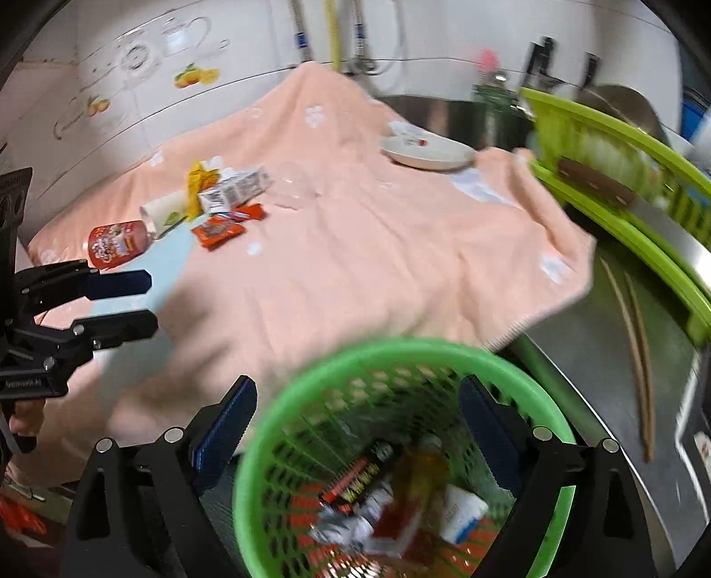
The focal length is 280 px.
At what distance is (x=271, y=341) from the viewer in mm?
210

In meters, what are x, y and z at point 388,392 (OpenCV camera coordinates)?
(0.034, 0.106, 0.268)

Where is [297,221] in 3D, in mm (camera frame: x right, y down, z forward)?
(-73, -86, 337)

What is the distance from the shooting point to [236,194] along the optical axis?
37.9 centimetres

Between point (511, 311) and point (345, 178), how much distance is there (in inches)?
12.49

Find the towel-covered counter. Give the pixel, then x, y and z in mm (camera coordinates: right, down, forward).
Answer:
(379, 249), at (23, -39, 271)

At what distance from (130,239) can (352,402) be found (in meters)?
0.412

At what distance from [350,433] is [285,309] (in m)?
0.162

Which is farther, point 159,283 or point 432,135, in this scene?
point 432,135

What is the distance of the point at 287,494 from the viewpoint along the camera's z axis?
0.198 m

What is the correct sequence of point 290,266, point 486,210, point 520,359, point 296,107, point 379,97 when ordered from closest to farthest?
point 520,359 < point 290,266 < point 486,210 < point 296,107 < point 379,97

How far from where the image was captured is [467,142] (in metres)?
0.522

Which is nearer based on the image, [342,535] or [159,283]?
[342,535]

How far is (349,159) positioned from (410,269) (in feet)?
1.033

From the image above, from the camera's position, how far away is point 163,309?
0.253 metres

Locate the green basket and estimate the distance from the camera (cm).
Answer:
(527, 380), 18.8 cm

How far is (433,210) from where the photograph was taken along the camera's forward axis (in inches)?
12.67

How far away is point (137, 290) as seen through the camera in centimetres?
15.5

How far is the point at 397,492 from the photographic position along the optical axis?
0.777ft
